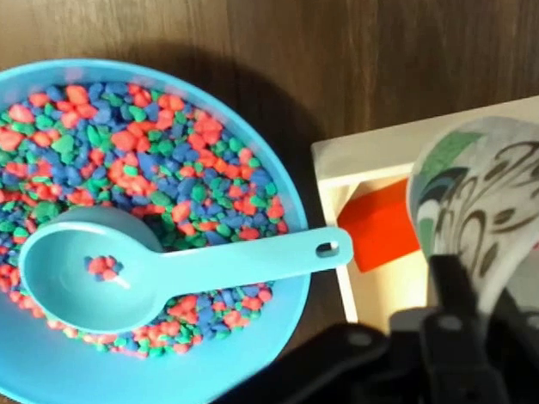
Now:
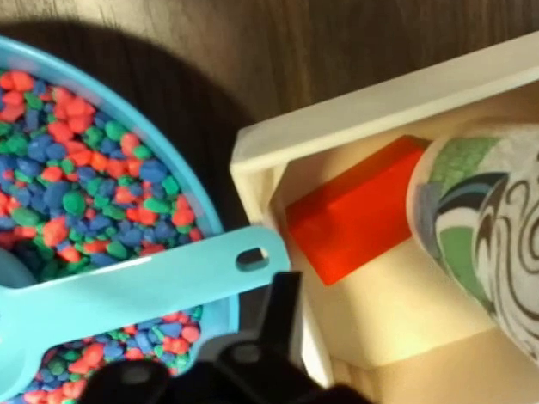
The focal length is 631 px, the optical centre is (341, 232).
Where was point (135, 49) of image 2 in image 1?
[243, 75]
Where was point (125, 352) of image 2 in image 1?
[212, 305]
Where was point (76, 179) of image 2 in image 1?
[202, 176]
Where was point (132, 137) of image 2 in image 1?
[248, 151]
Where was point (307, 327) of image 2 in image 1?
[345, 300]
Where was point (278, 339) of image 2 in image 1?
on the gripper
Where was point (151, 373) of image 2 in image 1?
on the gripper
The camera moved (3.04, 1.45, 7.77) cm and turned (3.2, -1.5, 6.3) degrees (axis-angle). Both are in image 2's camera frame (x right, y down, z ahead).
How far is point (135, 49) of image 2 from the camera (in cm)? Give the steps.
Match in image 1: (243, 75)
Lens distortion: small
Without the rotation = (243, 75) rotated by (-3.2, 1.5, -6.3) degrees = (246, 123)
Disparity in x = 246 − 135 = 111 px
Pixels from centre = 246 − 341 = -95 px
Depth = (focal length × move right − pixels from centre × move ahead) / disparity = (631 × 3.04 − (-95) × 7.77) / 111 = (1918.24 − (-738.15)) / 111 = 2656.39 / 111 = 23.9 cm
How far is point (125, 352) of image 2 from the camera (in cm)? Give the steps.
Match in image 1: (212, 305)
Lens distortion: small
Without the rotation = (212, 305) rotated by (-3.2, 1.5, -6.3) degrees = (239, 353)
Disparity in x = 239 − 125 = 114 px
Pixels from centre = 239 − 341 = -102 px
Depth = (focal length × move right − pixels from centre × move ahead) / disparity = (631 × 3.04 − (-102) × 7.77) / 114 = (1918.24 − (-792.54)) / 114 = 2710.78 / 114 = 23.8 cm
